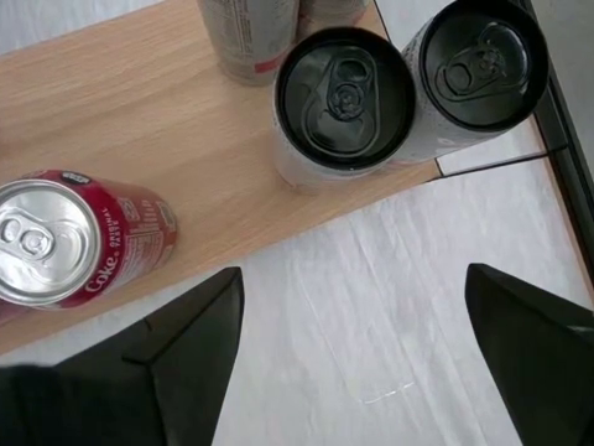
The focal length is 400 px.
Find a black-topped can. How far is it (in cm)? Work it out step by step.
Location: (345, 91)
Endpoints: (342, 27), (346, 178)
Size in the image = √((346 - 342)² + (178 - 27)²) = 151 px
Actual size ≈ 5.6 cm
Depth = focal length × actual size / size in the image = 400 × 5.6 / 151 = 14.8 cm
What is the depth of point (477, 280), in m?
0.10
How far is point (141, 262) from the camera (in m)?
0.21
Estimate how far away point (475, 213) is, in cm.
36.4
